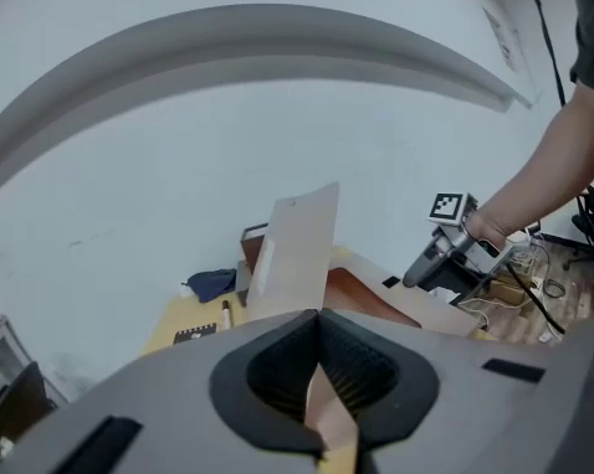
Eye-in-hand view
Say how far the wall at (228, 138) is from pixel (236, 71). No need to be exact. Answer in a sentence.
The wall at (228, 138) and pixel (236, 71) are 22 cm apart.
What is the distance between the camera and pixel (291, 78)? No need to be exact. Answer in a sentence.
Along the camera's viewing axis, pixel (291, 78) is 48 cm out.
Please tell me the depth of the wall at (228, 138) as seen from the camera. No need to be exact. Answer in a sentence.
The camera depth at the wall at (228, 138) is 50 cm.
Which is closest to the camera between pixel (282, 134) and pixel (384, 307)? Answer in a sentence.
Between pixel (282, 134) and pixel (384, 307), the one that comes first in depth is pixel (384, 307).
Checking: how far is pixel (469, 269) from pixel (354, 339)? No need to be exact. Answer in a sentence.
The segment joining pixel (469, 269) and pixel (354, 339) has a length of 29 cm.
How far is pixel (334, 140) from where the picture was taken? No need to be exact. Answer in a sentence.
From where the picture was taken, pixel (334, 140) is about 57 cm away.
